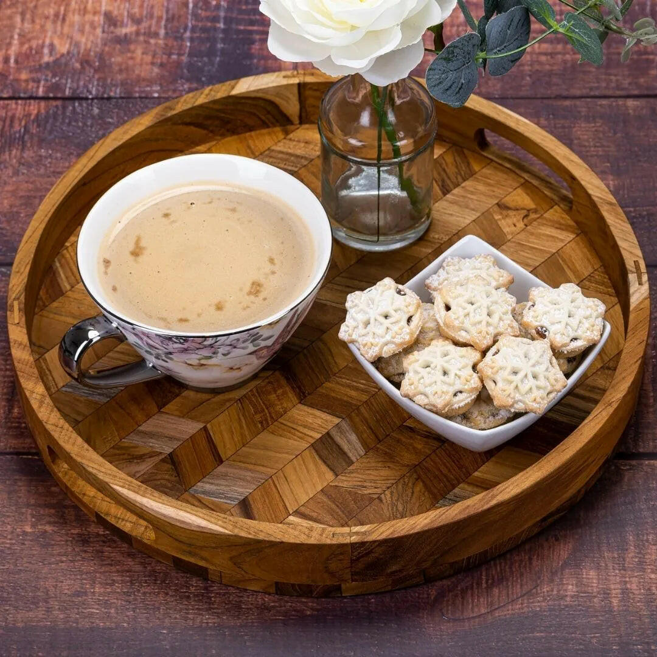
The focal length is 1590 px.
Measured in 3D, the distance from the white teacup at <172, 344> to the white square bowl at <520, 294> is 18.4 centimetres.
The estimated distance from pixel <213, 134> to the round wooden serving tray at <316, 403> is 19.2 centimetres.
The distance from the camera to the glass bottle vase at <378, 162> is 81.8 centimetres.
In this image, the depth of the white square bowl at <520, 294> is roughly 81.3 centimetres.
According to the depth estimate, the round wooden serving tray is 81.3 centimetres from the camera.
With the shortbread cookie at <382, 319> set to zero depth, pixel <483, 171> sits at 13.8 centimetres.
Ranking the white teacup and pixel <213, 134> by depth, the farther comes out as pixel <213, 134>.
